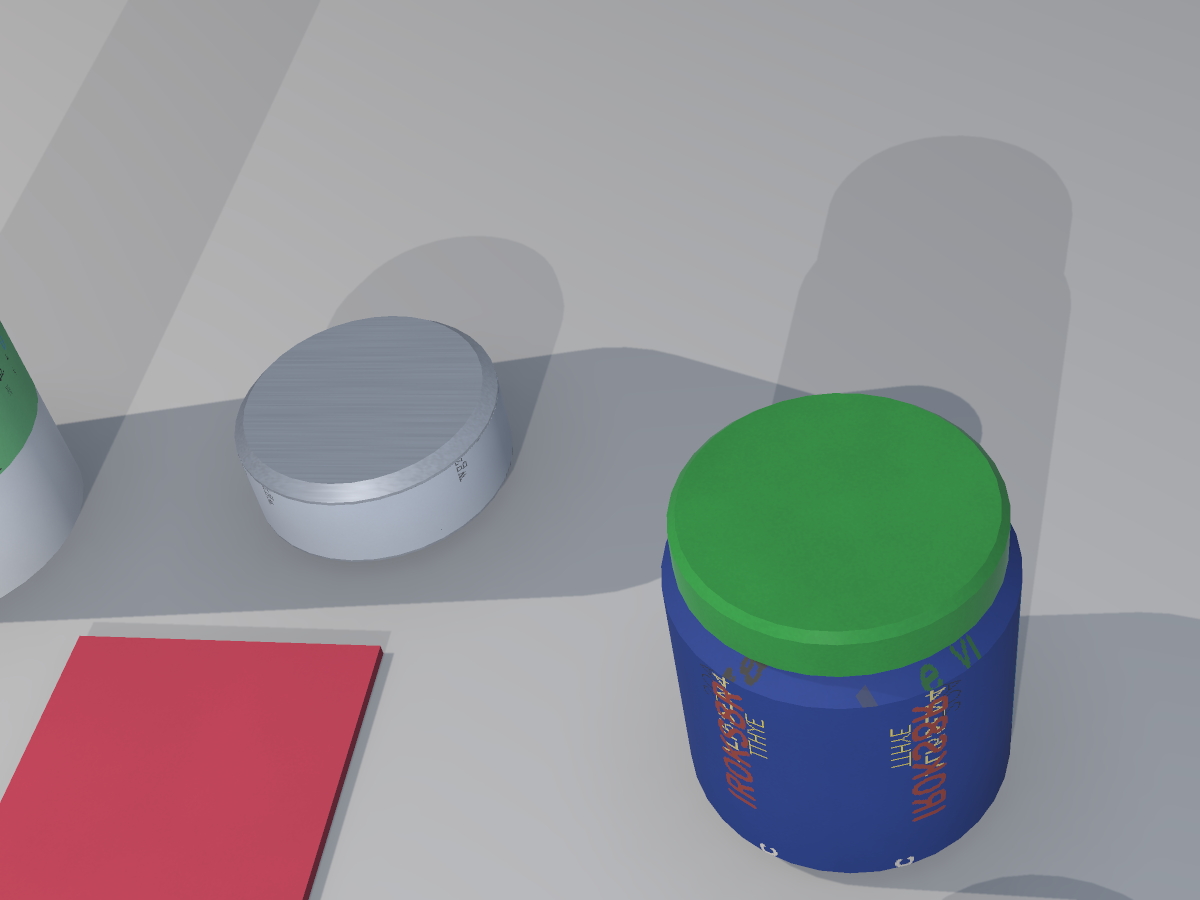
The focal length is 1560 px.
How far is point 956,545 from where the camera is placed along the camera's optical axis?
339 millimetres

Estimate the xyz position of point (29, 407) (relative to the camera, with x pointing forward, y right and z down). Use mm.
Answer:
(497, -181, -14)

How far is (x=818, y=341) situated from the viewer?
53.3 centimetres

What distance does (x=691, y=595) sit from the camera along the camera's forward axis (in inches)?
13.65

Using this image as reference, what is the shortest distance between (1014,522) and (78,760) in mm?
281

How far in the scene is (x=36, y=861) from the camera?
0.42 meters

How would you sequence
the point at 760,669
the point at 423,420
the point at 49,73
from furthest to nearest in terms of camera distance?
the point at 49,73 > the point at 423,420 > the point at 760,669

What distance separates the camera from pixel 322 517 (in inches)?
18.61

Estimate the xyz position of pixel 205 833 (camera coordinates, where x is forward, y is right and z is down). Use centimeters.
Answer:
(42.3, -10.7, 10.4)

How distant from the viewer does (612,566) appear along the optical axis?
0.47m

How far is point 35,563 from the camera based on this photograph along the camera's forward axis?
506 mm

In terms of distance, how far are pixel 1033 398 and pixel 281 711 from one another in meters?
0.25

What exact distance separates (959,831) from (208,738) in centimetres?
20.9

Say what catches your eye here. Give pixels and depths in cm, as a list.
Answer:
- can (375,438): 47.8 cm

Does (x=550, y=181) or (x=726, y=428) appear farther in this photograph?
(x=550, y=181)

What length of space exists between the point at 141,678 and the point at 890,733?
0.23 metres

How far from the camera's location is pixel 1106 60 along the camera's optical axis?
0.63 meters

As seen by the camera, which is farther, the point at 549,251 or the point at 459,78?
the point at 459,78
